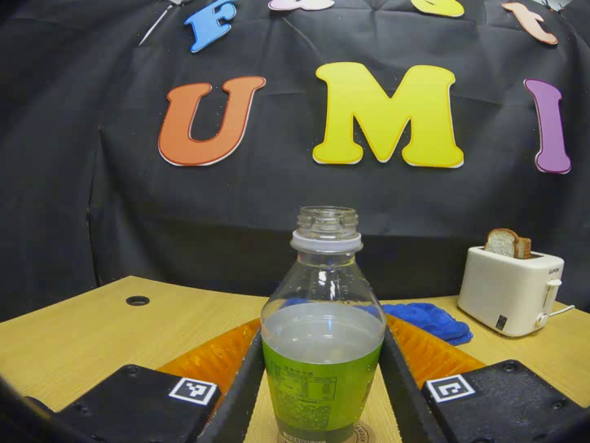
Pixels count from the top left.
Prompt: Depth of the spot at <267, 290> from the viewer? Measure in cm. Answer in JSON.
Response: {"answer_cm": 55.5}

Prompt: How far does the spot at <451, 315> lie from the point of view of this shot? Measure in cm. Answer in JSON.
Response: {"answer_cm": 40.5}

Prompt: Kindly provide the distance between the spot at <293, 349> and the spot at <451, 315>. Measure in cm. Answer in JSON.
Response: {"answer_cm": 45.3}

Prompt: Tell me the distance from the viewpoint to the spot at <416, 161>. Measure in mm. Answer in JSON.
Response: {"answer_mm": 463}

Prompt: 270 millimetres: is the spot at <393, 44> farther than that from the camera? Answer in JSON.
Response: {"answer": true}

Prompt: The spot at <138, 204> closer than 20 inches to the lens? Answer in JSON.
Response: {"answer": false}

